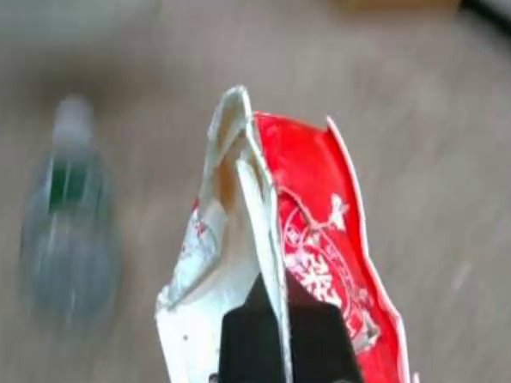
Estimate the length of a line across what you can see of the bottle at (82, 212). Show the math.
Real size ~ 5.2 cm
Opposite edges: (27, 212), (113, 212)
Size in pixels = 113 - 27 = 86 px
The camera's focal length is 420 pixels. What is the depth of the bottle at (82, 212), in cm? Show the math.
Distance = focal length * real size / size in pixels = 420 * 5.2 / 86 = 25.4 cm
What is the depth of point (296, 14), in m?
0.642
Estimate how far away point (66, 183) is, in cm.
26.0
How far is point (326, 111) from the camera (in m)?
0.498
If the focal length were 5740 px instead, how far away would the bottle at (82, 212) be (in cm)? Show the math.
Distance = focal length * real size / size in pixels = 5740 * 5.2 / 86 = 347.1 cm
